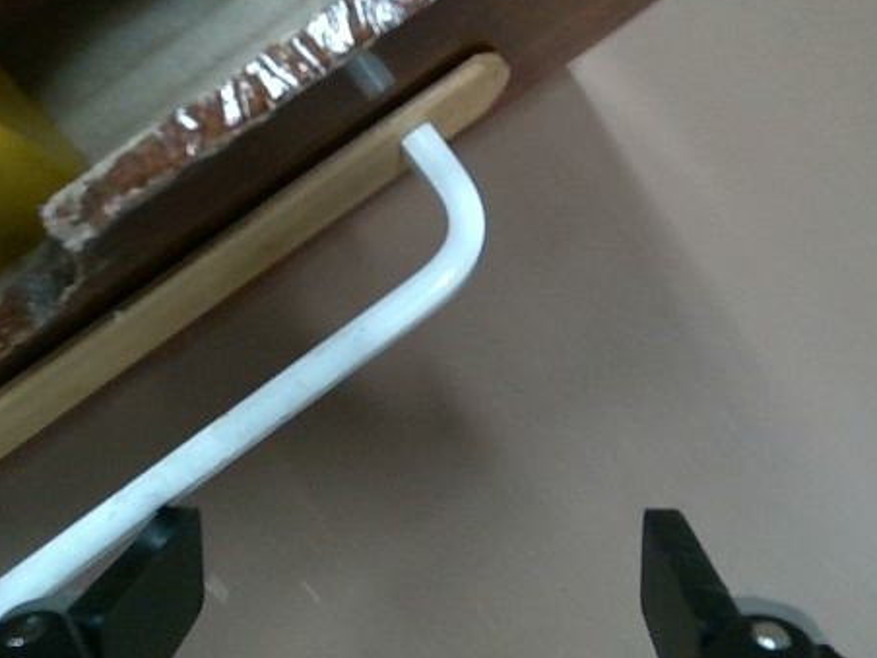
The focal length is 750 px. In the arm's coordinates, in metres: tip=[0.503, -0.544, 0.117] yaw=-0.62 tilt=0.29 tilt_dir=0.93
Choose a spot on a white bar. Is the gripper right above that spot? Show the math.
White bar: at (336, 352)
Spot straight below the gripper: (441, 493)
Gap right in the image ≈ -0.015 m
Gap up in the image ≈ 0.042 m
Image right, in the arm's axes = (cos(yaw), sin(yaw)) = (cos(-0.62), sin(-0.62)) = (0.814, -0.581)
Image up, in the arm's axes = (-sin(yaw), cos(yaw)) = (0.581, 0.814)
Move = gap right × image right + gap up × image up = -0.015 × (0.814, -0.581) + 0.042 × (0.581, 0.814) = (0.012, 0.043) m
Target = tip + move = (0.503, -0.544) + (0.012, 0.043) = (0.515, -0.501) m
Length of the move = √(0.012² + 0.043²) = 0.045 m
Lined up (within 0.02 m)? 0.045 ≥ 0.02, so no
